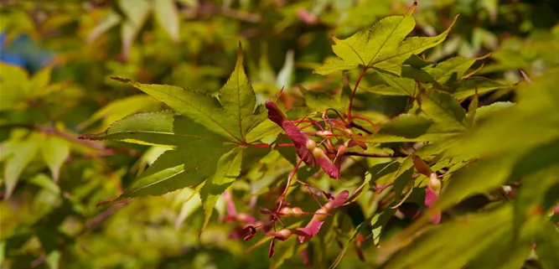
Judging from the image, the pink winged seed seen at (x=318, y=223) is about 2.5 cm long.
